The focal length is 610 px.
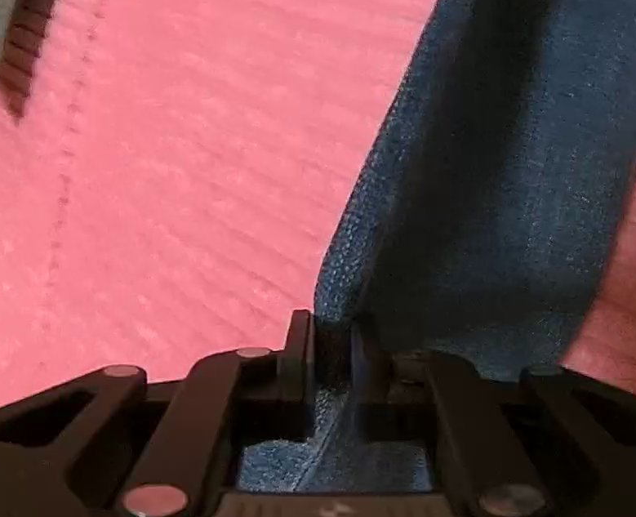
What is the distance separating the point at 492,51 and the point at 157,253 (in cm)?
22.3

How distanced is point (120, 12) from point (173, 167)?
128 millimetres

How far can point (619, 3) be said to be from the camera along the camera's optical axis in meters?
0.18

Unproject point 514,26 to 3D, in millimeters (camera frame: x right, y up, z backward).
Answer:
(73, 85, -204)

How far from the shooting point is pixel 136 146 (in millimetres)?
357

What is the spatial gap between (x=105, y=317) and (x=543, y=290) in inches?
10.91

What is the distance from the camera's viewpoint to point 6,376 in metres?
0.46

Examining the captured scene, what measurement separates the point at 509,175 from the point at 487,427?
0.15 meters

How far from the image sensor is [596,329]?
207 mm

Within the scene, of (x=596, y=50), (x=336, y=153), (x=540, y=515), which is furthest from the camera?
(x=336, y=153)

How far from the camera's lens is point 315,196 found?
0.28 metres

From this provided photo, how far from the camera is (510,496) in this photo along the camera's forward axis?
0.07 m

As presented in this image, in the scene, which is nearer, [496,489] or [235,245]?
[496,489]

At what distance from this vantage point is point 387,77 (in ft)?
0.85

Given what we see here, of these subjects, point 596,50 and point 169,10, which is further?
point 169,10

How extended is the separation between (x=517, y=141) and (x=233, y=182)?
0.508 ft

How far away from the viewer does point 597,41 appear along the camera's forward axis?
191 mm

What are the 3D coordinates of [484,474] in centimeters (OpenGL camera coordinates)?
(2.0, -2.7, -7.0)

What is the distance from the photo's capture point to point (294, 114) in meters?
0.29

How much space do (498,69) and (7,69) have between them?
43.4 cm

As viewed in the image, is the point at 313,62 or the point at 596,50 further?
the point at 313,62

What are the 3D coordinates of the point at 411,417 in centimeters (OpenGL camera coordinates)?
(1.5, -2.7, -9.9)

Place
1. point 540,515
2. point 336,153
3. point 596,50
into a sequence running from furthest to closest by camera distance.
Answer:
point 336,153 > point 596,50 > point 540,515
